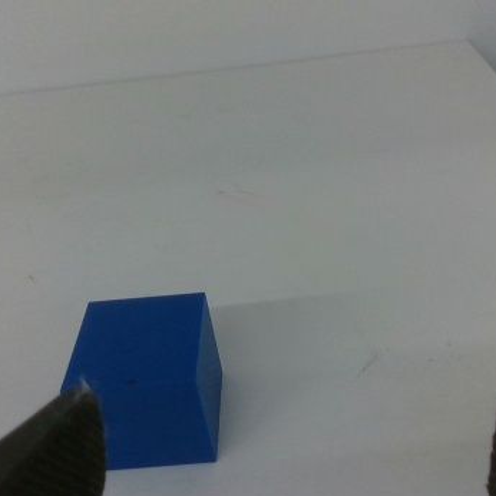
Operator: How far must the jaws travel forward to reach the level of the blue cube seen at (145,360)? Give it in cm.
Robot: 12.2cm.
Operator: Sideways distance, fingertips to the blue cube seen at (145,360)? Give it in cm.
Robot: Left by 5.3cm.
